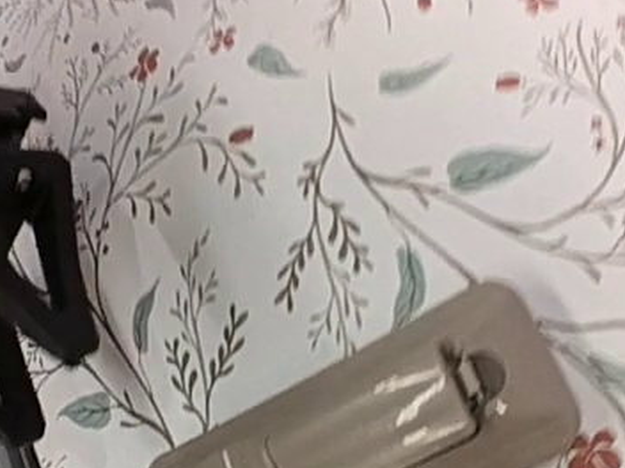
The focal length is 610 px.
(1) How far away from the viewer does pixel x=57, y=110 sit? Use millimetres. Reply in plain English.
Solution: It's about 301 mm away.
(2) Check the photo: how much farther is pixel x=50, y=36 than pixel x=428, y=124? Use millimetres. Reply in plain English.
Solution: 144 mm, approximately.
(3) Camera-to-pixel x=322, y=314 range? Use millimetres. Reply in plain English.
Solution: That's 188 mm.
(4) Figure out whether pixel x=302, y=43 or pixel x=599, y=11 is nearer the camera. Reply in plain English.
Solution: Pixel x=599, y=11 is closer.
